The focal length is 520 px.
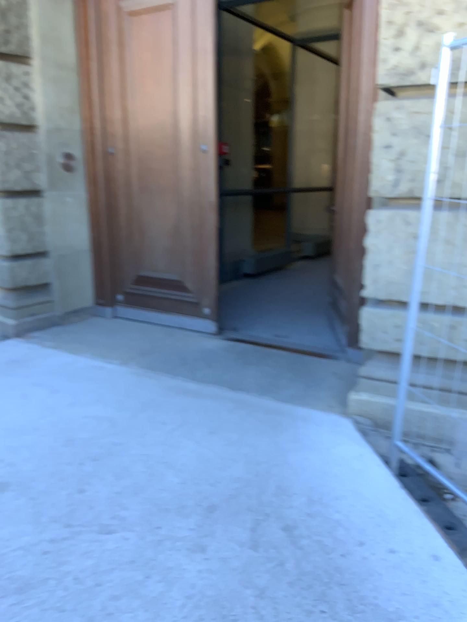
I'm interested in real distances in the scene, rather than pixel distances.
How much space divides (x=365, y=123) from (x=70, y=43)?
2.67 metres

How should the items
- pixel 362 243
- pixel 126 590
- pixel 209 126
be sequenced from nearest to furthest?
1. pixel 126 590
2. pixel 362 243
3. pixel 209 126

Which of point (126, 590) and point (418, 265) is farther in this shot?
point (418, 265)

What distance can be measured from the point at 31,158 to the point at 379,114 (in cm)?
294

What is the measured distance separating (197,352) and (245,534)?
6.44 ft

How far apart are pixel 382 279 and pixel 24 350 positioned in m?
2.72

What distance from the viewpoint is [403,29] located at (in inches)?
93.1

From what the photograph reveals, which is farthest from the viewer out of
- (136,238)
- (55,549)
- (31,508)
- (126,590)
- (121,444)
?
(136,238)

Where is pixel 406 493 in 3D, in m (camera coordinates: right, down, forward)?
(0.78, 0.84, 2.40)

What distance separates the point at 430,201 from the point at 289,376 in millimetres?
1469

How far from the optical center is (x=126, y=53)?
417cm

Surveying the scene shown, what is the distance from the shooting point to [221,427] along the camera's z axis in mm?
2789

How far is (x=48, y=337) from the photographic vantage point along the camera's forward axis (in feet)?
13.9

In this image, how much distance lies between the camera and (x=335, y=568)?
1846 mm

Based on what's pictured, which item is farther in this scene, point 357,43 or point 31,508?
point 357,43

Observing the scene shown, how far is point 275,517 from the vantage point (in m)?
2.10

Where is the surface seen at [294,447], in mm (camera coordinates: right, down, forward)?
(295, 682, 2588)

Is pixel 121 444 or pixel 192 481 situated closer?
pixel 192 481

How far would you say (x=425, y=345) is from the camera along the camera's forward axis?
2.64 meters

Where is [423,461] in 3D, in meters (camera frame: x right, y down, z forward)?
(0.87, 0.70, 2.41)

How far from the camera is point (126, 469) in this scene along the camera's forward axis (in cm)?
243

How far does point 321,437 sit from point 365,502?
0.52m

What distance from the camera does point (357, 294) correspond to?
3266mm
